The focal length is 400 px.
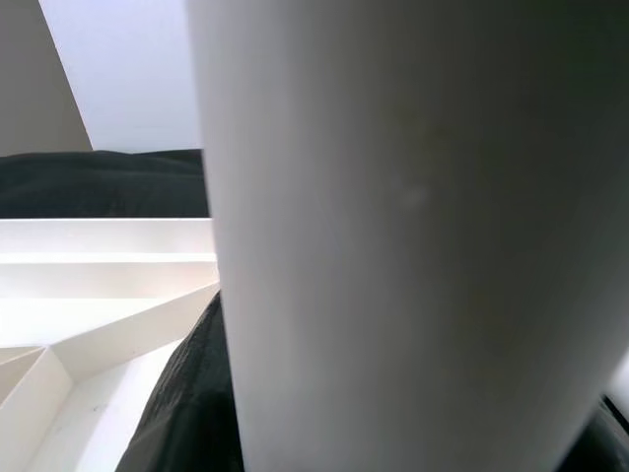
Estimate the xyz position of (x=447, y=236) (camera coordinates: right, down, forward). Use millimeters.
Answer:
(17, 0, 51)

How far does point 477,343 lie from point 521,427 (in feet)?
0.064

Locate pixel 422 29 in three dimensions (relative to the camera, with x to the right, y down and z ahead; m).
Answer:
(0.012, -0.023, 0.044)

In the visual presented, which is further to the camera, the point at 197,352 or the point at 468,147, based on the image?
the point at 197,352

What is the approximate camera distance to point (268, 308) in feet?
0.207

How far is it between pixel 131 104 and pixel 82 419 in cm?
34.5

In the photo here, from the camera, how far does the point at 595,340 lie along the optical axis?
6.4 centimetres

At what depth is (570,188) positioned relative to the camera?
0.163 ft

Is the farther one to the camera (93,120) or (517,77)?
(93,120)

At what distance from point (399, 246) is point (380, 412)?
0.089 ft

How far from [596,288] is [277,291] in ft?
0.154

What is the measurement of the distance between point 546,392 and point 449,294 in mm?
26

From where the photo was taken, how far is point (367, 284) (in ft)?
0.180

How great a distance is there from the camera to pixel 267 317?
0.208 feet

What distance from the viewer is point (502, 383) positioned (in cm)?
5.9

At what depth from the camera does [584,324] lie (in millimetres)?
60

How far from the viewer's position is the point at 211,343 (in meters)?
0.072

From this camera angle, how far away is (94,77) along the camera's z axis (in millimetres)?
445

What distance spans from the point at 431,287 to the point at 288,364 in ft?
0.083

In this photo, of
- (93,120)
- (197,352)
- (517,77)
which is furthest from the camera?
(93,120)

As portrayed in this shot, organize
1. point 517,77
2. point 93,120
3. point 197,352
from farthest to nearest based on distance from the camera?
point 93,120
point 197,352
point 517,77

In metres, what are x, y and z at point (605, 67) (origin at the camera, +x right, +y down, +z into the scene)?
(0.033, -0.019, 0.045)

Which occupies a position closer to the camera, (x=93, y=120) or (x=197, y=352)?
(x=197, y=352)
